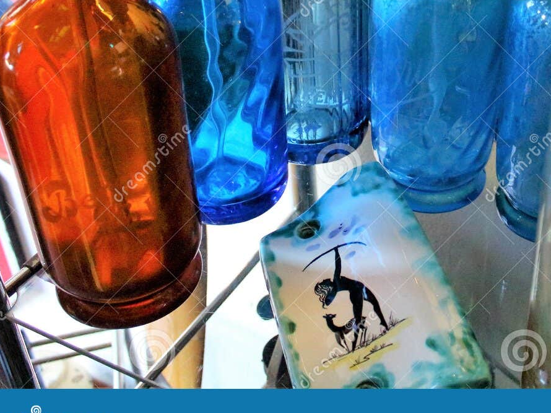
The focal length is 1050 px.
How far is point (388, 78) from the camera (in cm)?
66.6
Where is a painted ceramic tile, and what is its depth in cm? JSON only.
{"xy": [367, 295], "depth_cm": 60.7}
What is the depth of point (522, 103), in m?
0.649
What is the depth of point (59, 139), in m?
0.558
